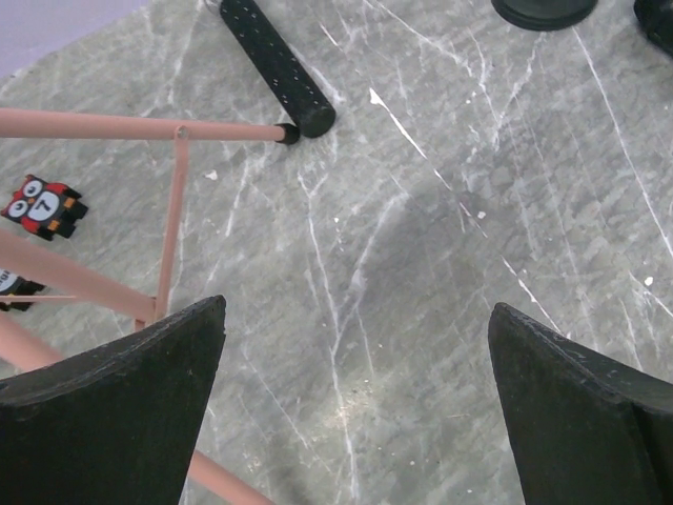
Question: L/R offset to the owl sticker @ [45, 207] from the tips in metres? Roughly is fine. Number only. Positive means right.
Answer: -0.31

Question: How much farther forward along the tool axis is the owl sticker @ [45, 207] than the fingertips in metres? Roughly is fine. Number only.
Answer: 0.22

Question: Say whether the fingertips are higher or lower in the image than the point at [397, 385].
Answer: higher

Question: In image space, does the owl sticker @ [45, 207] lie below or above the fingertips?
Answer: above

